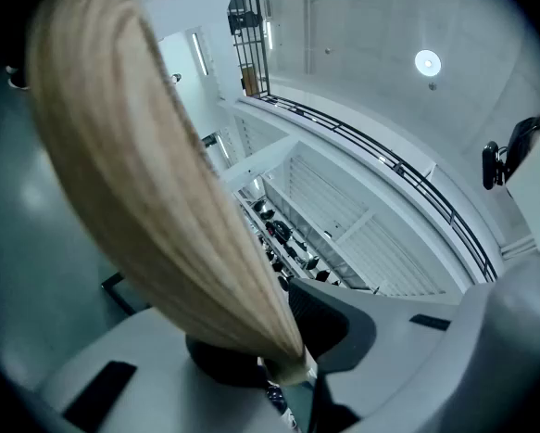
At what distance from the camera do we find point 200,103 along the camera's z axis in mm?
3221

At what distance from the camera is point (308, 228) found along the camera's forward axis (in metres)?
1.67

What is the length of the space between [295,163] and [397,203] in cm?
211.4

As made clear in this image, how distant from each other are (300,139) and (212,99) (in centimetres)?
352.4

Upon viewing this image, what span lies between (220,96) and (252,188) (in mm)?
3315

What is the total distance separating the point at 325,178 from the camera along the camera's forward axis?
241.9cm

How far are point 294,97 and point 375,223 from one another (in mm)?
4909

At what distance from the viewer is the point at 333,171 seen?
5.957ft

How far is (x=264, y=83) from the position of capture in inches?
123.64

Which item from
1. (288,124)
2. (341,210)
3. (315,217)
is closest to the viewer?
(288,124)

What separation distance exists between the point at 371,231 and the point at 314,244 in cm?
121.5

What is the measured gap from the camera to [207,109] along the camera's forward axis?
11.512ft

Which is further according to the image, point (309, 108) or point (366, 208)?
point (309, 108)

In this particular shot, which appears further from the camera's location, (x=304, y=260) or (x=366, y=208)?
(x=366, y=208)

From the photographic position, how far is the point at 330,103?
10.596 ft

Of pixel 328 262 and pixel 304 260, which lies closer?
pixel 304 260

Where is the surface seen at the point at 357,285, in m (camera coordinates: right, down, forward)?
(1.083, 0.857, 1.460)

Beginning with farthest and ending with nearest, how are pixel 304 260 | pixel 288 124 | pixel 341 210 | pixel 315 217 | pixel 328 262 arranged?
pixel 315 217 → pixel 341 210 → pixel 288 124 → pixel 328 262 → pixel 304 260

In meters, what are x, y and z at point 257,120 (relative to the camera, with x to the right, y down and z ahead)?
(-0.277, -1.976, 2.525)

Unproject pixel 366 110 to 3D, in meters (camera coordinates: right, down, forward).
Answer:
(2.415, -2.674, 2.575)

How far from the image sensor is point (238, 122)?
3.51m

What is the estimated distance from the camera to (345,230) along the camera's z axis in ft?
9.28

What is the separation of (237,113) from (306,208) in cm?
305.8
